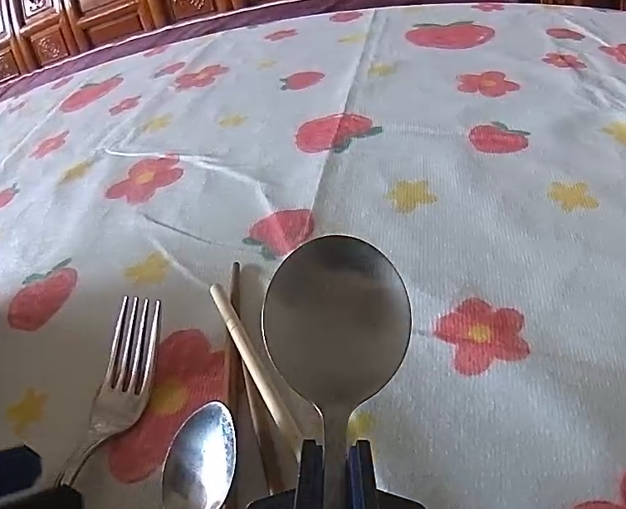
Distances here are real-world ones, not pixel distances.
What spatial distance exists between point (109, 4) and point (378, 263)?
4.574ft

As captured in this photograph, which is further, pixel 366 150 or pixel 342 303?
pixel 366 150

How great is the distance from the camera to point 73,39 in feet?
4.185

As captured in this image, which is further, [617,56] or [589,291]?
[617,56]

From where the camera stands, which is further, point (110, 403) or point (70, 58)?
point (70, 58)

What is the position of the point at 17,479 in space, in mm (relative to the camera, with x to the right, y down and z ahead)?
(-113, 80, 156)

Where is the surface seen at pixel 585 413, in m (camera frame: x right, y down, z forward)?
(0.092, 0.051, 0.148)

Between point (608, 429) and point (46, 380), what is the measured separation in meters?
0.236

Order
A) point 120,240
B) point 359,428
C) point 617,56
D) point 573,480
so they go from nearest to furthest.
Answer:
point 573,480, point 359,428, point 120,240, point 617,56

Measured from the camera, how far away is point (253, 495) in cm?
15.4

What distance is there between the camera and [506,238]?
21.7 centimetres

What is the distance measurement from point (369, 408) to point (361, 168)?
0.149 m

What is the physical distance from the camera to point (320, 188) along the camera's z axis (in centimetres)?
27.2

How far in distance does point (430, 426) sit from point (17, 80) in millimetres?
1597

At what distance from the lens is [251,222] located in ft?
0.864

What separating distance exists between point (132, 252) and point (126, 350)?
73 millimetres

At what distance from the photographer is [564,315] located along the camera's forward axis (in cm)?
18.0

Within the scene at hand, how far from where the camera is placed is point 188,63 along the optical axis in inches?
19.83

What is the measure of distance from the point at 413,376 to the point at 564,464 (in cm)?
6.2

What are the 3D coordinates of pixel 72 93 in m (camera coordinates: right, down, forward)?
(-0.292, -0.206, 0.558)

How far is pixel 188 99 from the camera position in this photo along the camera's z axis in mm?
418

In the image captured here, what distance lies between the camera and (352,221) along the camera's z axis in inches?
9.69

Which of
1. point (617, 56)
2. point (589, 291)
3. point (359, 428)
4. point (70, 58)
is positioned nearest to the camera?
point (359, 428)
